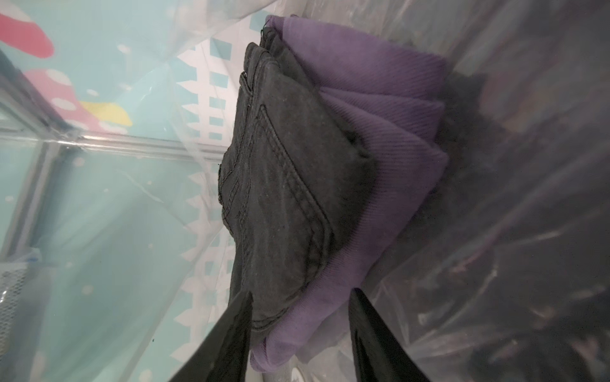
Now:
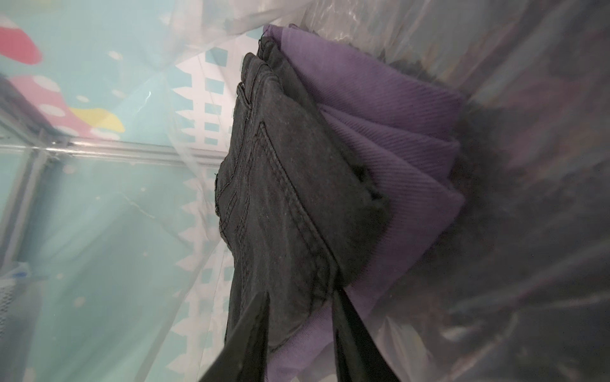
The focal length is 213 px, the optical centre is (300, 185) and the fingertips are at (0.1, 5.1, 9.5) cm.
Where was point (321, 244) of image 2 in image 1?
[316, 210]
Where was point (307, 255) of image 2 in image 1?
[303, 222]
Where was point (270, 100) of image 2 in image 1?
[270, 81]
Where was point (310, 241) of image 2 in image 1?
[307, 208]
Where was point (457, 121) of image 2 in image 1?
[442, 84]
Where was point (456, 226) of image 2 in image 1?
[443, 188]
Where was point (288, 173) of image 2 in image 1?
[286, 148]
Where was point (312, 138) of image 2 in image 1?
[307, 109]
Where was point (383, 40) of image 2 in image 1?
[378, 21]
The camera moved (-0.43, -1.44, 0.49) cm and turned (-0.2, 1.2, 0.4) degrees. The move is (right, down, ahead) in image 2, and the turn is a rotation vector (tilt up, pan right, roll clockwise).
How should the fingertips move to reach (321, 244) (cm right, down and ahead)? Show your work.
In image 1: (316, 210)
Lens distortion: small
Without the rotation = (316, 210) rotated by (0.2, -1.2, -0.4) degrees = (312, 209)
Parallax in y = 209 - 244 = -35 px
Pixels from centre = 209 - 185 = 24 px
Depth = (focal length · move down - pixels from centre · move ahead) / parallax = (213 · (-1.44) - 24 · 0.49) / (-35) = (-306.72 - 11.76) / (-35) = -318.48 / (-35) = 9.1 cm
Right of the camera = (x - centre x) · depth / focal length = (321 - 300) · 9.1 / 213 = 0.9 cm
Down from the camera = (y - centre y) · depth / focal length = (244 - 185) · 9.1 / 213 = 2.5 cm
Offset = (right, down, depth) - fingertips = (0.9, 2.5, 9.1) - (0.1, 5.1, 9.5) = (0.8, -2.6, -0.4) cm
Is that point where the fingertips would close? no
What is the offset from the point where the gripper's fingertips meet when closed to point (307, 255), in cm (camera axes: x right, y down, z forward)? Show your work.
In image 1: (303, 222)
Lens distortion: small
Without the rotation = (303, 222) rotated by (0.2, -1.2, -0.4) degrees = (299, 221)
Parallax in y = 221 - 255 = -34 px
Pixels from centre = 221 - 185 = 36 px
Depth = (focal length · move down - pixels from centre · move ahead) / parallax = (213 · (-1.44) - 36 · 0.49) / (-34) = (-306.72 - 17.64) / (-34) = -324.36 / (-34) = 9.5 cm
Right of the camera ≈ 0.3 cm
Down from the camera ≈ 2.9 cm
Offset = (right, down, depth) - fingertips = (0.3, 2.9, 9.5) - (0.1, 5.1, 9.5) = (0.2, -2.2, 0.0) cm
Is that point where the fingertips would close? no
